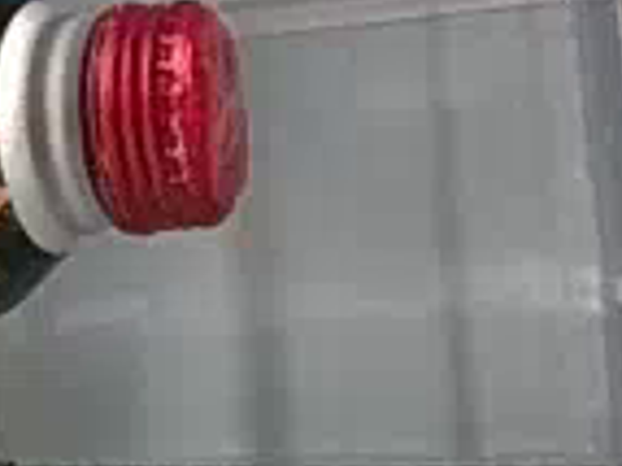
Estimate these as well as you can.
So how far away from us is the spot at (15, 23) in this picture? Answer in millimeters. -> Looks like 144 mm.
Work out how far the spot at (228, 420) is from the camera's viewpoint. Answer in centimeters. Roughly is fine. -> About 39 cm.
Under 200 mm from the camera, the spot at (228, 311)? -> no
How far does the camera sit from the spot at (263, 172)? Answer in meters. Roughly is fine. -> It's about 0.39 m away.
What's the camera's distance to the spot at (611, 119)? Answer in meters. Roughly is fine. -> Estimated at 0.37 m.
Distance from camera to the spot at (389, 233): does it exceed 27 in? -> no
